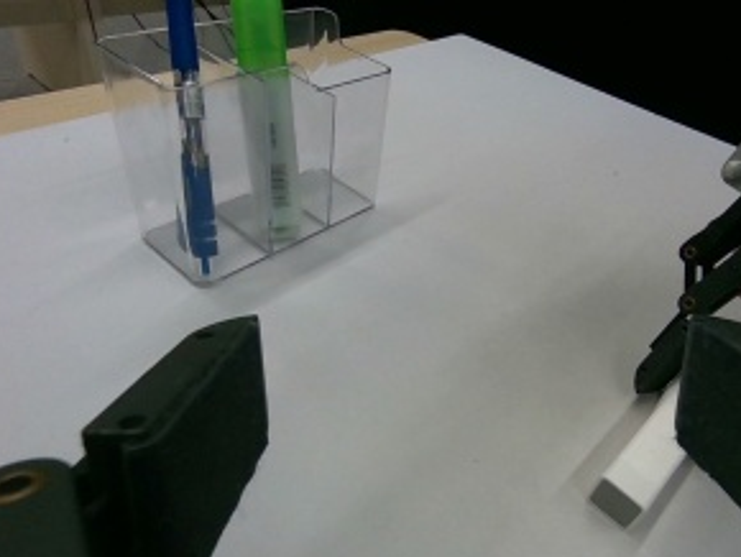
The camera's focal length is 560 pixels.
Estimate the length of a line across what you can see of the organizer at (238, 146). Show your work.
Physical size ≈ 13.2 cm
Opposite edges: (125, 166), (384, 117)
Size in the image = √((384 - 125)² + (166 - 117)²) = 264 px
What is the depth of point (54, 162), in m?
0.335
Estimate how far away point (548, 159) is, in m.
0.437
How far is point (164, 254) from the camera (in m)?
0.280
